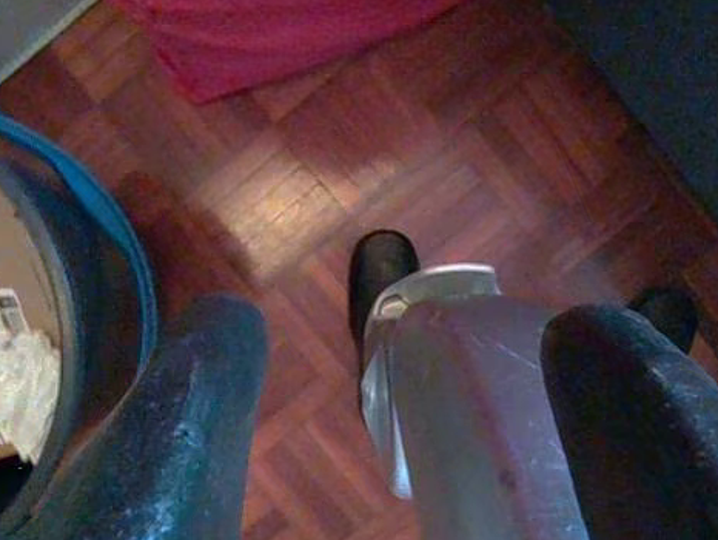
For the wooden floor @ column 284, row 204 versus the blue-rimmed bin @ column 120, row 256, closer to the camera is the blue-rimmed bin.
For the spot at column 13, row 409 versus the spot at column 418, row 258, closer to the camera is the spot at column 13, row 409.
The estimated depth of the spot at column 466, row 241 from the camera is 61.8 cm.
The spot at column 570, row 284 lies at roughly 61.7 cm from the camera.
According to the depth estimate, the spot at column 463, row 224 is 61.7 cm from the camera.
